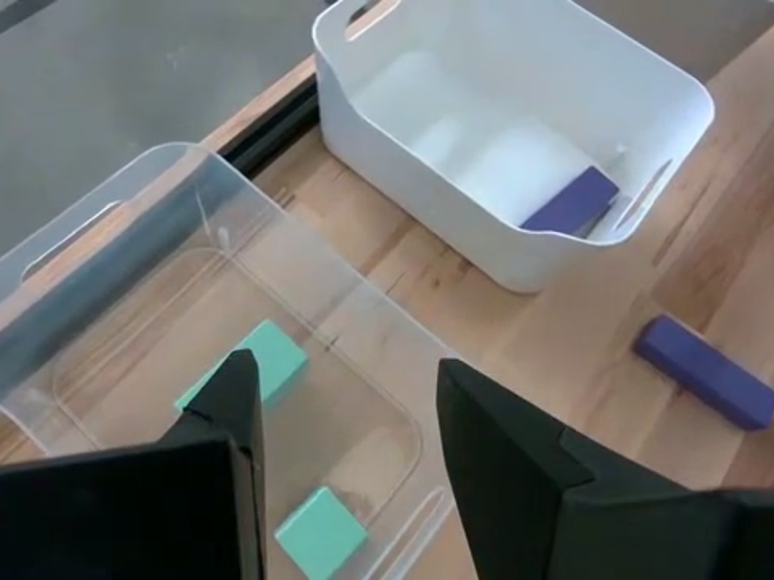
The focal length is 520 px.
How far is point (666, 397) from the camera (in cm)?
29.8
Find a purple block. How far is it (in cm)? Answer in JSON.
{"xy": [689, 361], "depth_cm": 29.3}
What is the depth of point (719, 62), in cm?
37.1
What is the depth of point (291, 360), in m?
0.251
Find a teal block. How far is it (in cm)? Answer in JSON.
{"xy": [323, 534], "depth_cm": 22.3}
